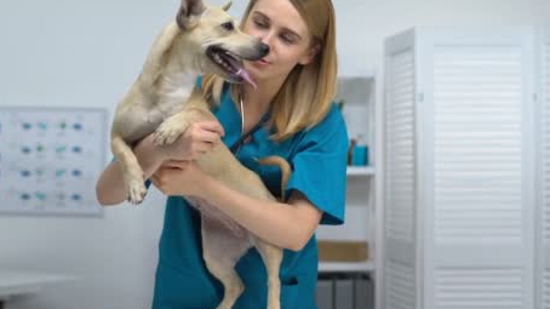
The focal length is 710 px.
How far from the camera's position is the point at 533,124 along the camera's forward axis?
3.01 m

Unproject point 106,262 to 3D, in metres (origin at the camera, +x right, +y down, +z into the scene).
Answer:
(-0.83, 0.53, 3.47)

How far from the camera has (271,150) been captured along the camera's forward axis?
1.66 m

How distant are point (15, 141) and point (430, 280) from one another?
6.80ft

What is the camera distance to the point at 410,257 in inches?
120

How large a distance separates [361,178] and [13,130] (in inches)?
67.7

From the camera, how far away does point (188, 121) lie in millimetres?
1405

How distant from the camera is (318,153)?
5.17 feet

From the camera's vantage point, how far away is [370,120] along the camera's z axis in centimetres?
344

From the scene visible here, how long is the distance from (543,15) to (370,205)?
123 cm

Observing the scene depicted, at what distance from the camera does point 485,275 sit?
3035 millimetres

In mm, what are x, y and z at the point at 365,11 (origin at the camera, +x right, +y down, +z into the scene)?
(437, -692, 3476)

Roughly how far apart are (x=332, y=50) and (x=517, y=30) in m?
1.64

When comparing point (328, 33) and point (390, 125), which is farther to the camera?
point (390, 125)

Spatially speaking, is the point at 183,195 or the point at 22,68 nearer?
the point at 183,195

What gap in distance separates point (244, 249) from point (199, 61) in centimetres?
46

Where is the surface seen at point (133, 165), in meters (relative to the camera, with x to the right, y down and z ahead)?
(-0.28, 0.02, 1.42)

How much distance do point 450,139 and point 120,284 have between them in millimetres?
1706

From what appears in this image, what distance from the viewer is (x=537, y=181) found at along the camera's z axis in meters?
3.00

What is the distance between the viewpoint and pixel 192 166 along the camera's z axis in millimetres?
1443

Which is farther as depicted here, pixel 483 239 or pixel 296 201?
pixel 483 239
